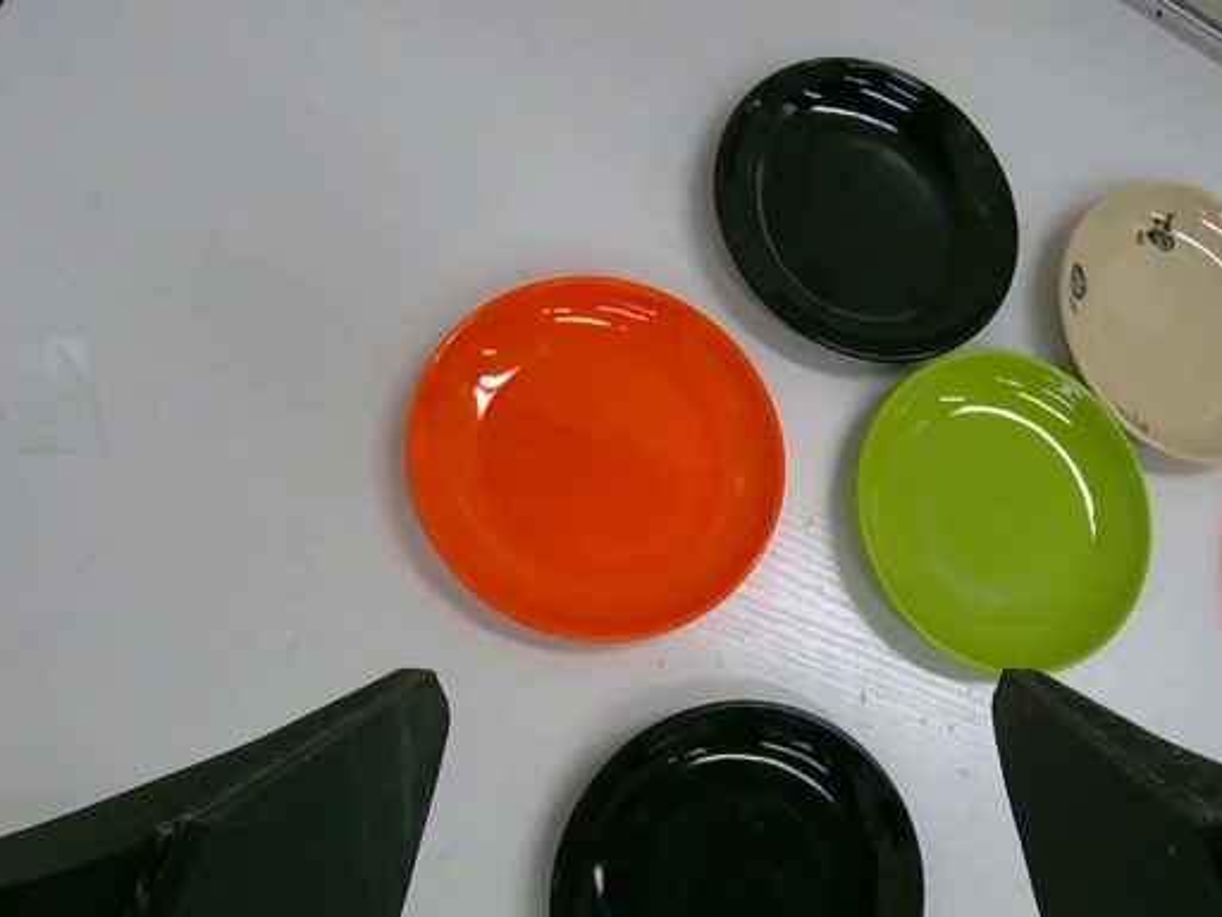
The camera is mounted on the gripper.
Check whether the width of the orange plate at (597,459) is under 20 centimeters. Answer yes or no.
yes

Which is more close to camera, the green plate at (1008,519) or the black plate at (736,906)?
black plate

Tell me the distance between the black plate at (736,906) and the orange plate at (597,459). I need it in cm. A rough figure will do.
19

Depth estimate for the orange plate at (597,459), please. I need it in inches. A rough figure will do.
15

